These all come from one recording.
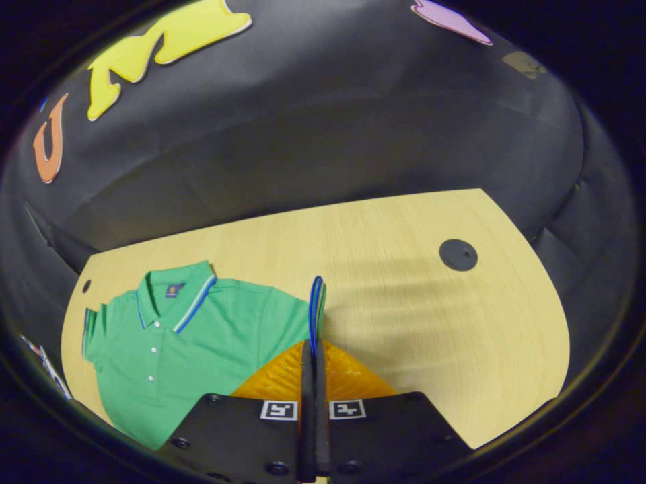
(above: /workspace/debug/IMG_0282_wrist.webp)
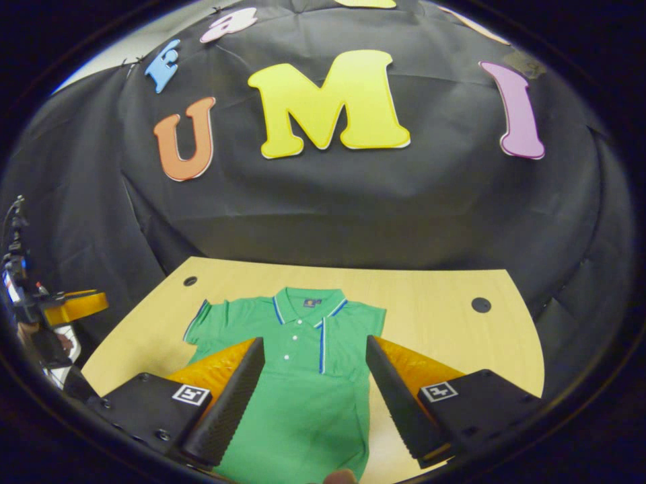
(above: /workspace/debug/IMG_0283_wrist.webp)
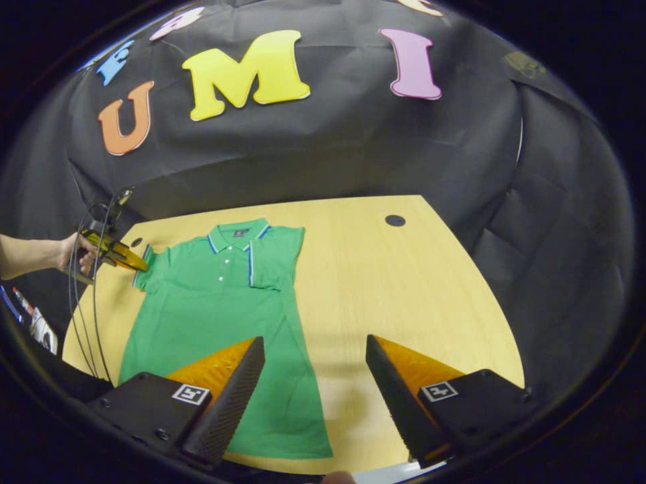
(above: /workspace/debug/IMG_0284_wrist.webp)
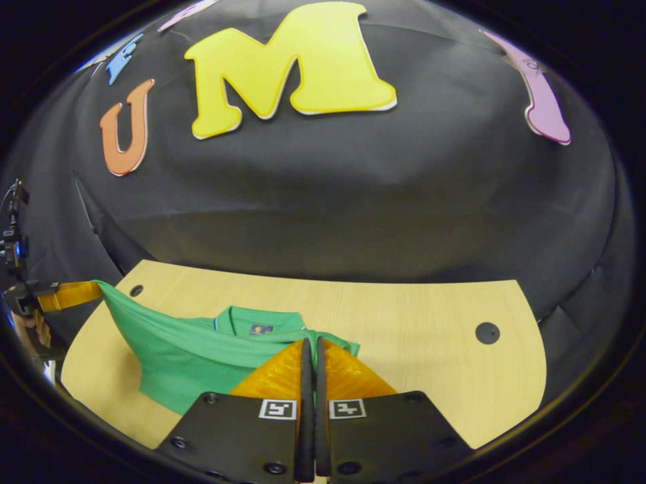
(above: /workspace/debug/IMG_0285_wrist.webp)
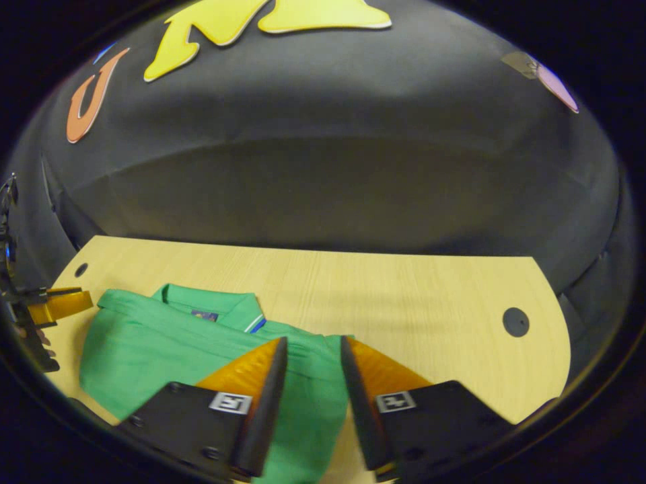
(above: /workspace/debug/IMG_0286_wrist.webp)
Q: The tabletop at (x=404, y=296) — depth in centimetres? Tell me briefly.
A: Around 24.4 cm.
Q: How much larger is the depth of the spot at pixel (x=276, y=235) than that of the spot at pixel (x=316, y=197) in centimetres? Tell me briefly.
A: by 5.3 cm
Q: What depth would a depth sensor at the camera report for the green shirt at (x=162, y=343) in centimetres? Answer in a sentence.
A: It's about 17.3 cm away.
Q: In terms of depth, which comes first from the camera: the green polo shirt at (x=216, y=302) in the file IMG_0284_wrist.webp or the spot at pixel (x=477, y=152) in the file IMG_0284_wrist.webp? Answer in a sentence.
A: The green polo shirt at (x=216, y=302) in the file IMG_0284_wrist.webp is the nearer one.
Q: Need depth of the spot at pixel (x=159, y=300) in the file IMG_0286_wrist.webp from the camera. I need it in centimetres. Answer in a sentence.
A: The camera is 22.1 cm from the spot at pixel (x=159, y=300) in the file IMG_0286_wrist.webp.
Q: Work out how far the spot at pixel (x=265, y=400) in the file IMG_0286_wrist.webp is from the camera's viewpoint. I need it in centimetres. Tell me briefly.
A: Around 6.3 cm.
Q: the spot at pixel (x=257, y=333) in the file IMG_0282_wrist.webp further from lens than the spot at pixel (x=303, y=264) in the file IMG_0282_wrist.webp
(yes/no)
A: No.
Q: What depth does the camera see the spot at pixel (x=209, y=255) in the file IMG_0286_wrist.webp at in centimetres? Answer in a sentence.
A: The camera is 31.4 cm from the spot at pixel (x=209, y=255) in the file IMG_0286_wrist.webp.
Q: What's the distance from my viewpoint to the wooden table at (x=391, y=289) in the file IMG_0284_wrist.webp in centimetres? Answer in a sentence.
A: The depth is 36.7 cm.
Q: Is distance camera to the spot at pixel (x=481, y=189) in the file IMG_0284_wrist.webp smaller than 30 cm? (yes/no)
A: No.
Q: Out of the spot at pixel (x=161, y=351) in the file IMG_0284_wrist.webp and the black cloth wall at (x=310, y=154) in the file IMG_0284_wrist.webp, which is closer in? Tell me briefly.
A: Closer: the spot at pixel (x=161, y=351) in the file IMG_0284_wrist.webp
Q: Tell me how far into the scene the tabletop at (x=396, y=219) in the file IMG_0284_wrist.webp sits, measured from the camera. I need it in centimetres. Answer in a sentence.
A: It's 55.8 cm away.
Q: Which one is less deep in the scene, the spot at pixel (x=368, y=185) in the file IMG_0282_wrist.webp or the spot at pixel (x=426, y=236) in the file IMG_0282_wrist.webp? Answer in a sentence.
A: The spot at pixel (x=426, y=236) in the file IMG_0282_wrist.webp is closer.
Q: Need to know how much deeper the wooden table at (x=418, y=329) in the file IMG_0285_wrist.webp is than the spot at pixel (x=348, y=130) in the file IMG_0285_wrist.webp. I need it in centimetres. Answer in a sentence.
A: The gap is 5.3 cm.
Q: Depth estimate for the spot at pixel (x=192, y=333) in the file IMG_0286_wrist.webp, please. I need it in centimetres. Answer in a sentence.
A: Its depth is about 19.2 cm.
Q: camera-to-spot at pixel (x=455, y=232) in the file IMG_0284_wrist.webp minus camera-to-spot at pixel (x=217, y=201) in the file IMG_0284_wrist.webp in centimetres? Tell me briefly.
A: About 10.2 cm further away.
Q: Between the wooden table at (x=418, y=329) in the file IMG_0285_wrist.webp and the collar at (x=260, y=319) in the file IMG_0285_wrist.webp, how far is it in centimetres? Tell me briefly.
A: Close to 28.2 cm.
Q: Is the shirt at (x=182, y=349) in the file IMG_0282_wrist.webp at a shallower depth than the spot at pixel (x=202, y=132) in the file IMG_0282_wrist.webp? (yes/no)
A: Yes.
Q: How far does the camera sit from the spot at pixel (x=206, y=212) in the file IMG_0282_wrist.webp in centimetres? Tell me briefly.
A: Depth: 35.0 cm.
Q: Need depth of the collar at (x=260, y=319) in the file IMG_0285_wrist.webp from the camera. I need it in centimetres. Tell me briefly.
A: 36.0 cm or so.
